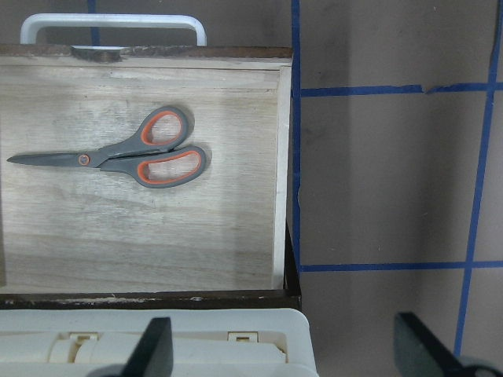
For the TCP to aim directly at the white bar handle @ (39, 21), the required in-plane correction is twenty centimetres left and nineteen centimetres up.
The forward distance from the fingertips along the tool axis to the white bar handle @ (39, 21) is eighteen centimetres.
